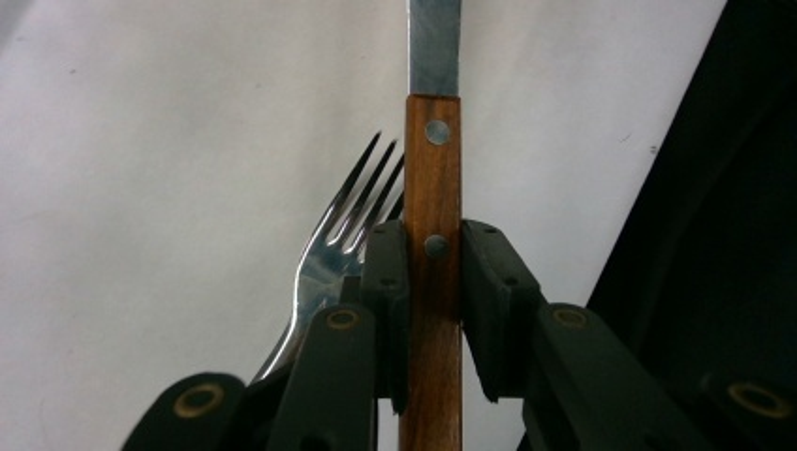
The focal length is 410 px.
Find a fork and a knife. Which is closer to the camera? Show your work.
Fork: pixel (329, 262), depth ≈ 14.1 cm
Knife: pixel (429, 425), depth ≈ 8.7 cm
Comparison: 8.7 < 14.1
Closer: knife
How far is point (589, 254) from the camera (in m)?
0.15
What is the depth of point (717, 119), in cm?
16.8
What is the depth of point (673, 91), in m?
0.16
